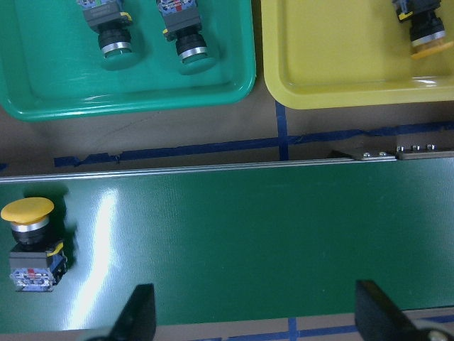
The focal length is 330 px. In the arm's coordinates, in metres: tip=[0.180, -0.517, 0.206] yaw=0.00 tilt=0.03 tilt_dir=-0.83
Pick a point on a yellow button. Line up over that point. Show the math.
Yellow button: at (29, 209)
Where the gripper would land: (239, 213)
Gap right in the image ≈ -0.178 m
Gap up in the image ≈ 0.013 m
Image right, in the arm's axes = (cos(yaw), sin(yaw)) = (cos(0.00), sin(0.00)) = (1.000, 0.000)
Image up, in the arm's axes = (-sin(yaw), cos(yaw)) = (0.000, 1.000)
Move = gap right × image right + gap up × image up = -0.178 × (1.000, 0.000) + 0.013 × (0.000, 1.000) = (-0.178, 0.013) m
Target = tip + move = (0.180, -0.517) + (-0.178, 0.013) = (0.002, -0.504) m
Distance to move = √((-0.178)² + 0.013²) = 0.178 m
Lined up before moving (within 0.02 m)? 0.178 ≥ 0.02, so no
